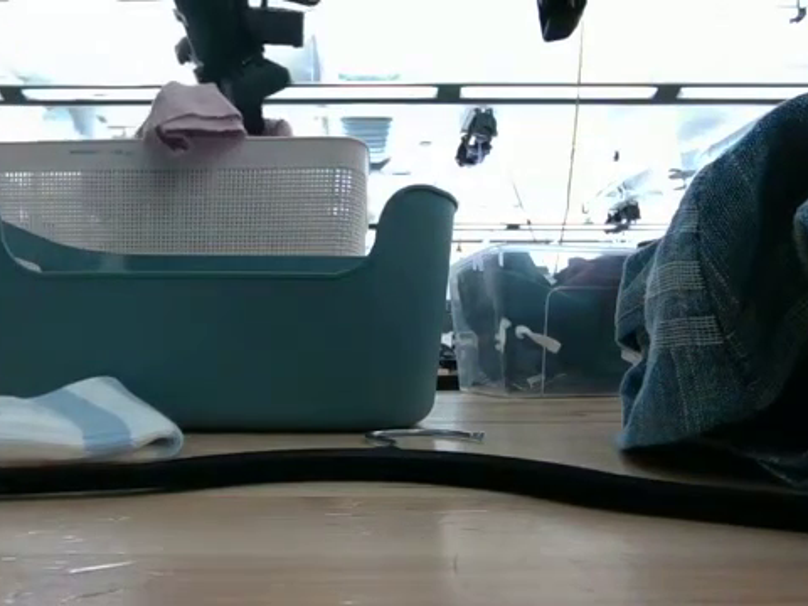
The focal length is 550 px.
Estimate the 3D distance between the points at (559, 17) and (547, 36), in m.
0.023
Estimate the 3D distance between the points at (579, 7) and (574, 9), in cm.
0.4
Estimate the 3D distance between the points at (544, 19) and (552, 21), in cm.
3.3
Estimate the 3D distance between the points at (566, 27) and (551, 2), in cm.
2.9
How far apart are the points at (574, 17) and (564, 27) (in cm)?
1.2
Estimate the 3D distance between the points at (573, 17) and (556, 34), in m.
0.021
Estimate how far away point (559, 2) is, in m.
0.418
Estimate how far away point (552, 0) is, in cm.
41.6
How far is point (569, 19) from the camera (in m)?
0.396
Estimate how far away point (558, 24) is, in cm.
40.1
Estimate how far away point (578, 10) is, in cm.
38.8
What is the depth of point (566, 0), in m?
0.408
